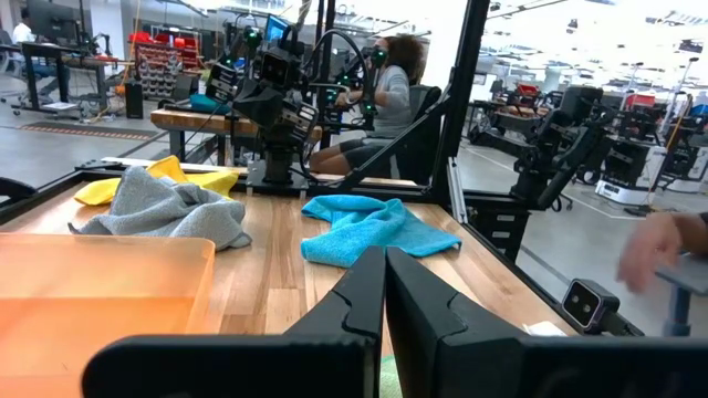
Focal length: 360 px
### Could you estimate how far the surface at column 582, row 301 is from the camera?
Looks like 0.425 metres.

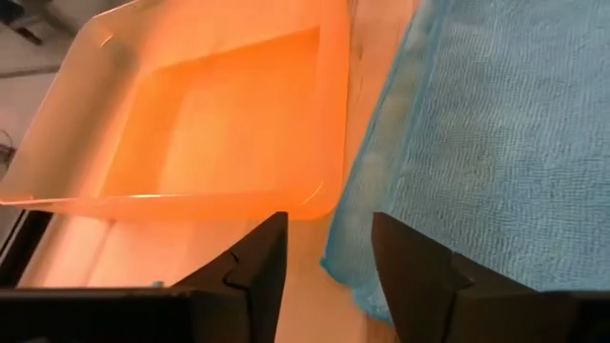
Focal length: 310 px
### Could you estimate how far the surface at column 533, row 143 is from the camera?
Looks like 0.167 metres.

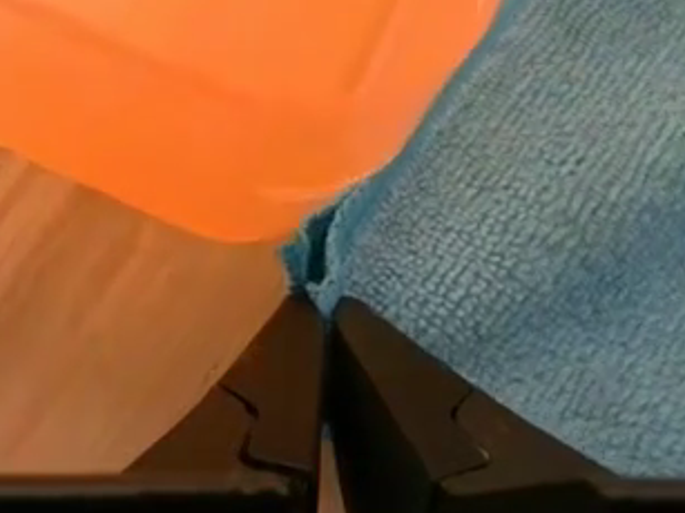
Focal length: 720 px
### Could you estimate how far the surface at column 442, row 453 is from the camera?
Looks like 0.064 metres.

